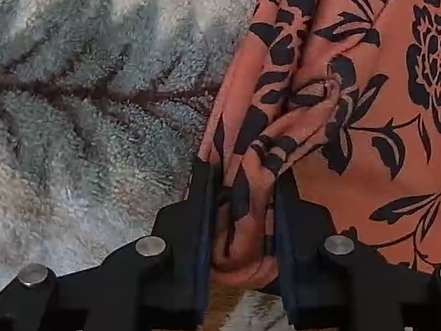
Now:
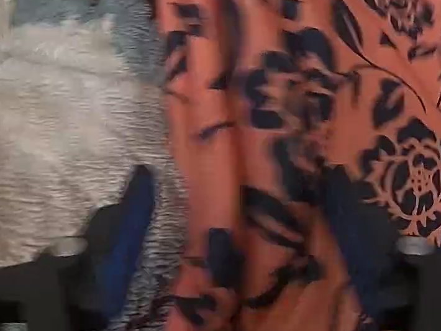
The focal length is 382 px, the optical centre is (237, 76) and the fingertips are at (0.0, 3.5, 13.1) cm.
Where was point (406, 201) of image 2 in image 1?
[433, 65]
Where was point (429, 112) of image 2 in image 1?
out of view
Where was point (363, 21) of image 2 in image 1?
out of view
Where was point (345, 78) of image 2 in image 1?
out of view
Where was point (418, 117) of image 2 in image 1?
out of view
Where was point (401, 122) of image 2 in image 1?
[438, 12]
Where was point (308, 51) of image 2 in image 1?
out of view
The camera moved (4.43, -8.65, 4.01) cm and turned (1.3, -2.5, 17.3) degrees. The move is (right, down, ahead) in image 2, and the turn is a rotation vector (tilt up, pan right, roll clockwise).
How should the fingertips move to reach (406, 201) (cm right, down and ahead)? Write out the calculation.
In image 1: (433, 65)
Lens distortion: too large to triangulate
Depth by eye ≈ 14.8 cm
Right of the camera ≈ 7.4 cm
Down from the camera ≈ 5.4 cm
From the fingertips = (right, down, depth) − fingertips = (7.4, 5.4, 14.8) − (0.0, 3.5, 13.1) = (7.4, 1.9, 1.7) cm
Between the fingers? no
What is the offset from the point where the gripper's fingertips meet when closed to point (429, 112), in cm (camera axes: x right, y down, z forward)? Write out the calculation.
In image 1: out of view, so can't triangulate
Depth by eye ≈ 17.7 cm
Right of the camera ≈ 9.8 cm
Down from the camera ≈ 1.8 cm
From the fingertips = (right, down, depth) − fingertips = (9.8, 1.8, 17.7) − (0.0, 3.5, 13.1) = (9.8, -1.7, 4.6) cm
Between the fingers? no
